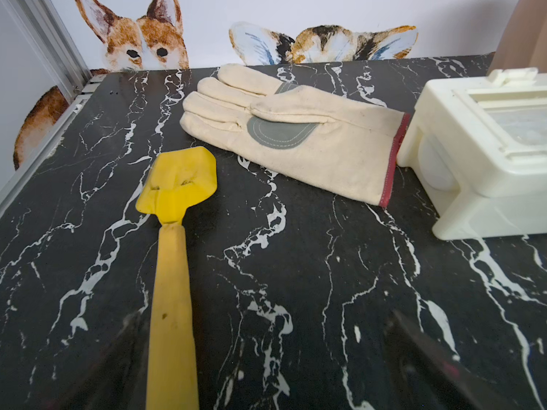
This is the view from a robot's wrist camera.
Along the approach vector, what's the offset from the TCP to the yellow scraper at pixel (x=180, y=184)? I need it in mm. About 107mm.
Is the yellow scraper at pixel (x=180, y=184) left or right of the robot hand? Left.
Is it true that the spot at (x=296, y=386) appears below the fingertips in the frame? Yes.
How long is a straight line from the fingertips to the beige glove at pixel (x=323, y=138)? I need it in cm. About 19.4cm.
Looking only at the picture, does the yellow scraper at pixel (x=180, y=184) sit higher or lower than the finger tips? Higher.
